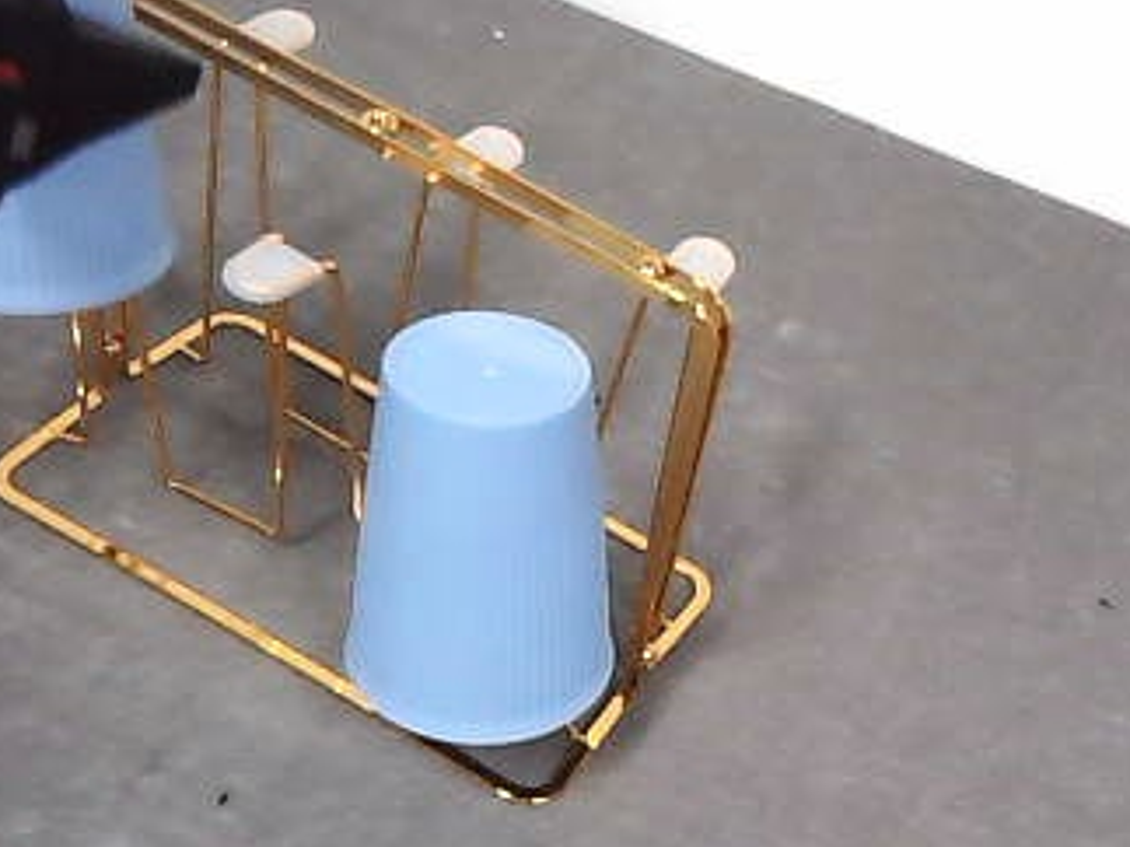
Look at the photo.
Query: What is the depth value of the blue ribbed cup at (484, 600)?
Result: Roughly 44.0 cm.
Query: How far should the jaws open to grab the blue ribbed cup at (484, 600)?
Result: Roughly 6.6 cm.
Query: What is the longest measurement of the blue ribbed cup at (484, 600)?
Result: Roughly 12.6 cm.
